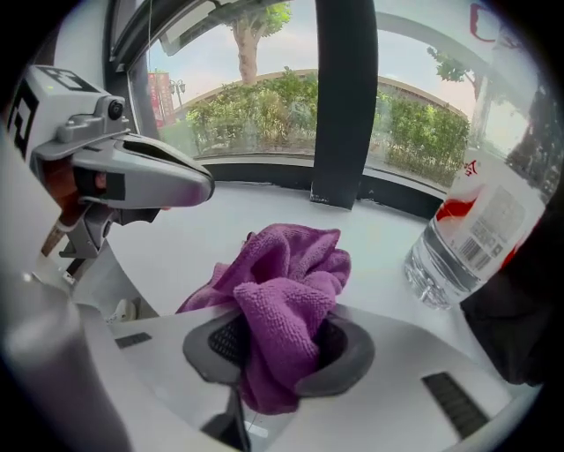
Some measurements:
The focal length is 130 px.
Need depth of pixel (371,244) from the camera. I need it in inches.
It's 6.3 inches away.
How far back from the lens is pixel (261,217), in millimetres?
The camera is 210 millimetres from pixel (261,217).
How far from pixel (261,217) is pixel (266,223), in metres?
My estimate is 0.019 metres.
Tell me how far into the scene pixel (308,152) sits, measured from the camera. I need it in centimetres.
About 29.2 centimetres.
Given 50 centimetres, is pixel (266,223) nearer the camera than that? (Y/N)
Y
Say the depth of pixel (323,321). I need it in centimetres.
Around 6.1 centimetres.
